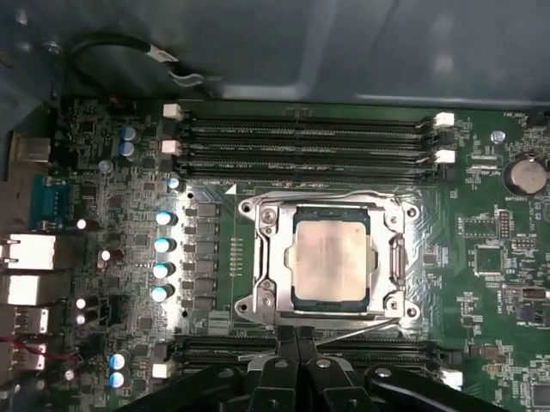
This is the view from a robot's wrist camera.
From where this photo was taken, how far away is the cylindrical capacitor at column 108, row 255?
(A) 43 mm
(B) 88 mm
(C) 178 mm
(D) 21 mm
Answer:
C
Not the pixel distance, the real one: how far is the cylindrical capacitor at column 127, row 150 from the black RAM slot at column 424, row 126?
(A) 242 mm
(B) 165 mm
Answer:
B
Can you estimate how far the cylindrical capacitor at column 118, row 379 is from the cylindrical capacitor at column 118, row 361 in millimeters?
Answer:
9 mm
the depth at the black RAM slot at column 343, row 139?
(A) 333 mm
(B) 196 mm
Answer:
B
